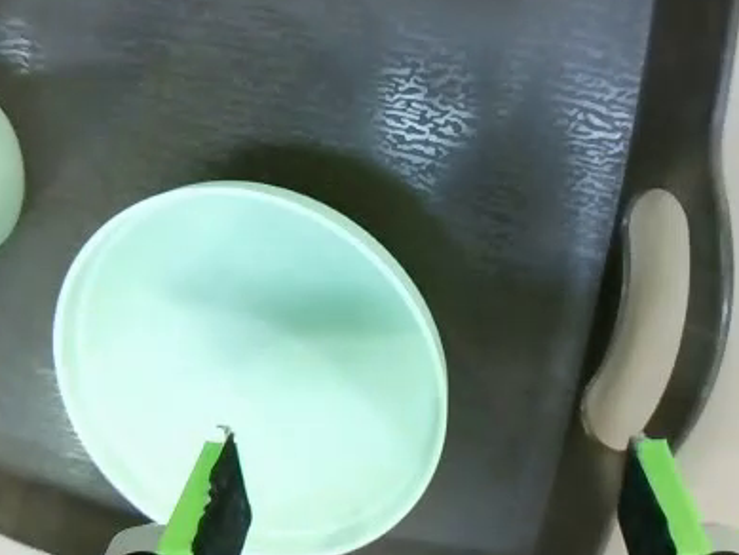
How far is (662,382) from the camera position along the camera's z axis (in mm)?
203

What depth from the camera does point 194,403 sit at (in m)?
0.218

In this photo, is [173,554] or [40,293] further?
[40,293]

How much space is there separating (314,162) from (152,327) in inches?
2.83

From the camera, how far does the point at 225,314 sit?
0.219m

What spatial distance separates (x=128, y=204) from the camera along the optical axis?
0.747 feet

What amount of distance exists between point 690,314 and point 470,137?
82mm

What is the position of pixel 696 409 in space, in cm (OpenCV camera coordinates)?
(9.1, 3.8, 17.6)

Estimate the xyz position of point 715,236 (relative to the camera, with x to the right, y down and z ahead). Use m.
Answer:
(0.092, -0.011, 0.167)

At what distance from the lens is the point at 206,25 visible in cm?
20.3

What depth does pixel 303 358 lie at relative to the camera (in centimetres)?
21.9

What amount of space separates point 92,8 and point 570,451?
22.1 cm

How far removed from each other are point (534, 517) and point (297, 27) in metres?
0.187

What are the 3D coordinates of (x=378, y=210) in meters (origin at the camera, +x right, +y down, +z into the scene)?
(0.003, -0.021, 0.212)

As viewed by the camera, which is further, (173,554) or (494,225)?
(494,225)

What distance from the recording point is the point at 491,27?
18.8 cm

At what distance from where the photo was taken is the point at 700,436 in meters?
0.221

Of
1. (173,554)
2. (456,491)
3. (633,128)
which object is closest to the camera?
(173,554)

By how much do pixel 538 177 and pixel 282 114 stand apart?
8.0 centimetres

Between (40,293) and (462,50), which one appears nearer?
(462,50)

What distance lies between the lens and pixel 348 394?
21.0 centimetres

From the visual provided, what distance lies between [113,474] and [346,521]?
0.241 feet

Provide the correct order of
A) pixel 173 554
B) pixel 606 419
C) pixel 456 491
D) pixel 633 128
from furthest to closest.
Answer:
pixel 456 491 > pixel 606 419 > pixel 633 128 > pixel 173 554
